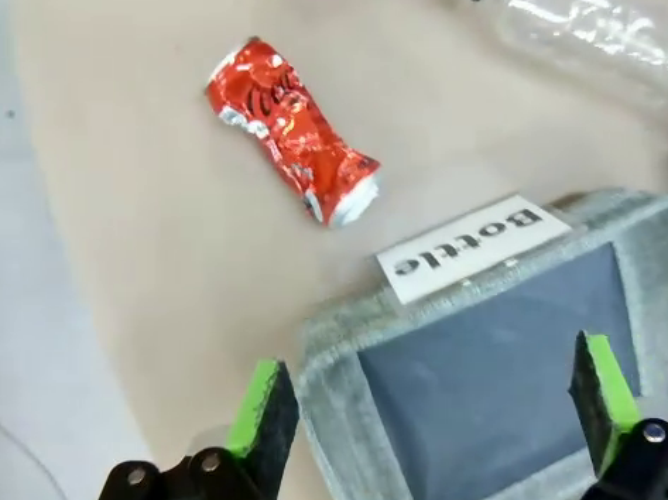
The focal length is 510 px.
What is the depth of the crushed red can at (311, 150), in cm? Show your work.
True size ~ 12.7 cm
Edges: (224, 59), (365, 207)
Apparent size = sqrt((365 - 224)**2 + (207 - 59)**2) = 204 px
Distance = focal length * true size / apparent size = 510 * 12.7 / 204 = 31.8 cm
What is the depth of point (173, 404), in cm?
34.4
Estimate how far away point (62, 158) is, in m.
0.334
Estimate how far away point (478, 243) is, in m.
0.303
